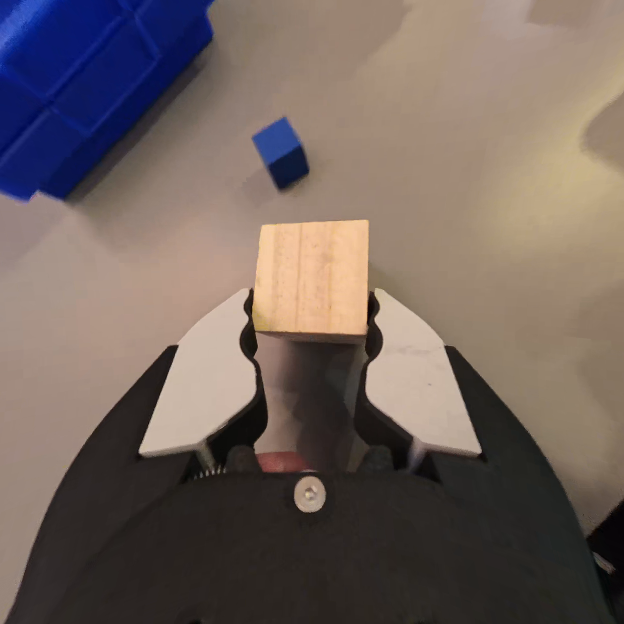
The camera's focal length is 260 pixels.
Work out how far the small blue cube at pixel (280, 152) is from point (52, 184). 0.185 m or so.
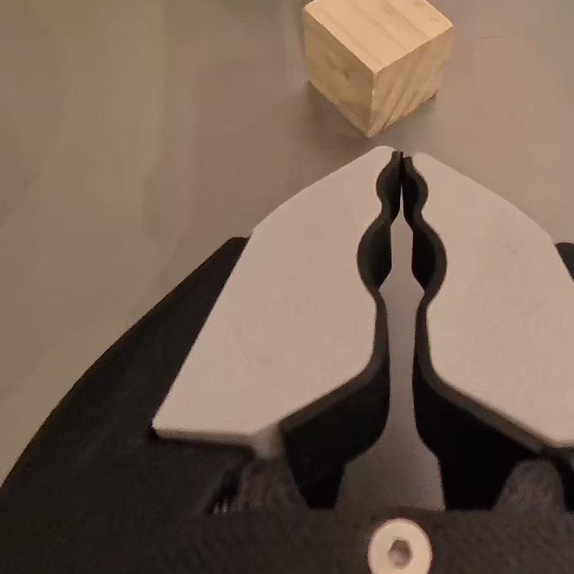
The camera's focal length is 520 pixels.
Work out how far point (3, 215) is from the smaller cube at pixel (376, 49). 0.136 m or so.
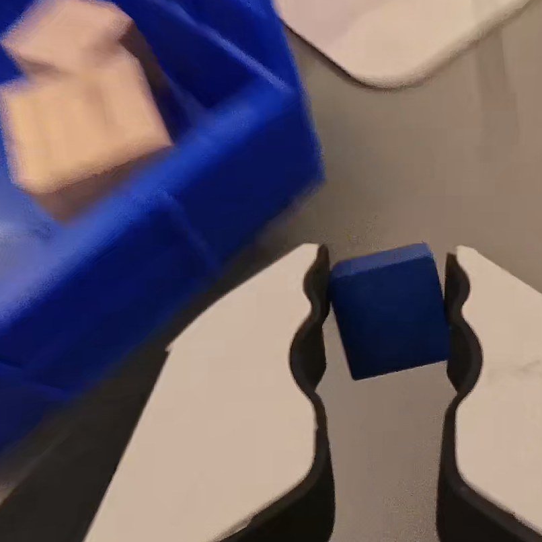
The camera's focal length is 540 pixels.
Work out how far the small blue cube at pixel (386, 311) is from the blue plastic bin at pixel (161, 245). 0.111 m or so.
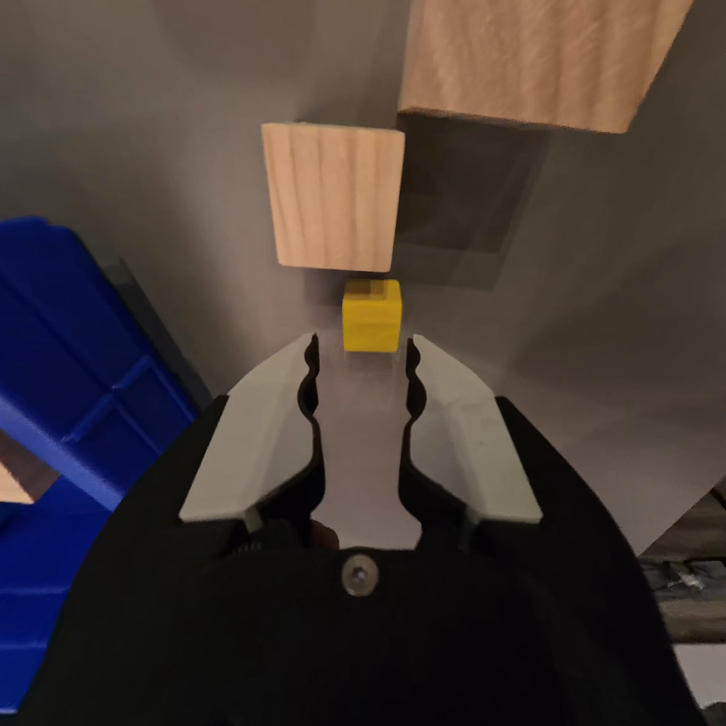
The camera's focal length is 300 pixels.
Work out how far point (58, 8) is from the mid cube at pixel (334, 202). 0.104 m or so.
